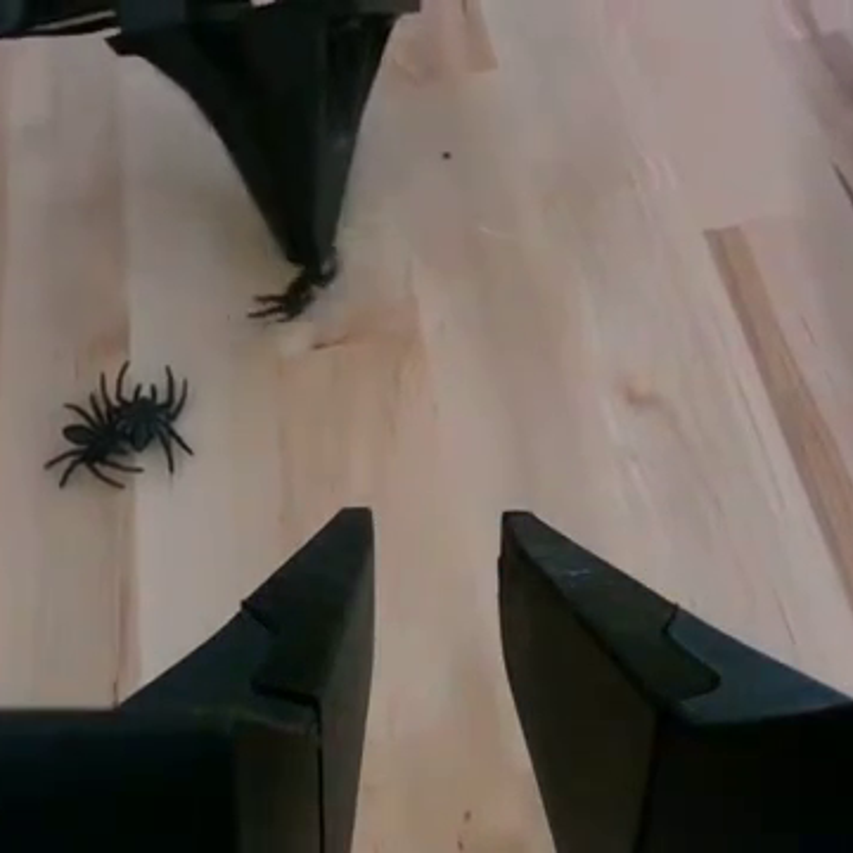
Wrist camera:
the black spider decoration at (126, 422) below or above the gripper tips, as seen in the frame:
above
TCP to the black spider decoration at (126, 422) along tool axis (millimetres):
117
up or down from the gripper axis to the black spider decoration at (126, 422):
down
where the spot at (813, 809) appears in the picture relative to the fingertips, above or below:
below
